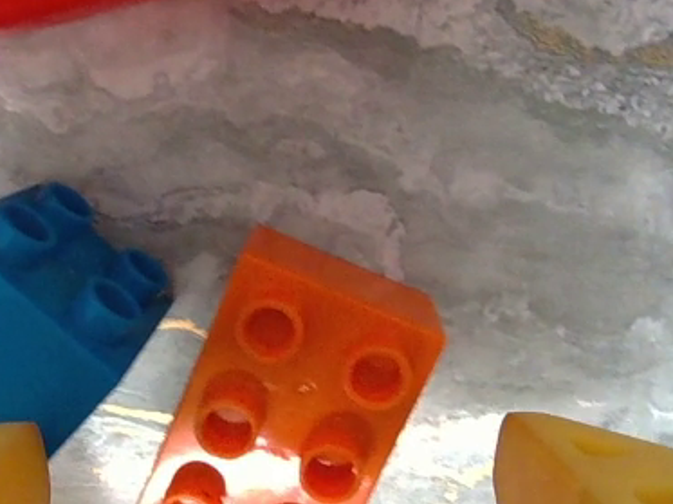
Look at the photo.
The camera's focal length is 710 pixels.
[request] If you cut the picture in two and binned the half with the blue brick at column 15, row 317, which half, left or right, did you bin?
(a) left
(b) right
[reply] (a) left
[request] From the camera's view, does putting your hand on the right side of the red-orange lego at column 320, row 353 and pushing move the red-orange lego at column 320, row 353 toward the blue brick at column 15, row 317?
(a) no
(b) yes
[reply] (b) yes
